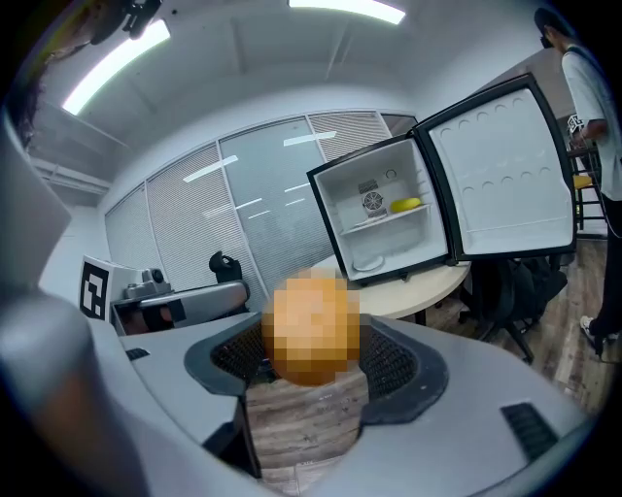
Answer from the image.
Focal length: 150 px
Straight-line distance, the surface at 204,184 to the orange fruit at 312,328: 1865 millimetres.
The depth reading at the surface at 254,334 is 73 millimetres.
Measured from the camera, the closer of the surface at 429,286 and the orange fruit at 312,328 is the orange fruit at 312,328.
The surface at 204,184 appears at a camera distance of 1328 millimetres.
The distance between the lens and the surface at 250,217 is 1420 millimetres.
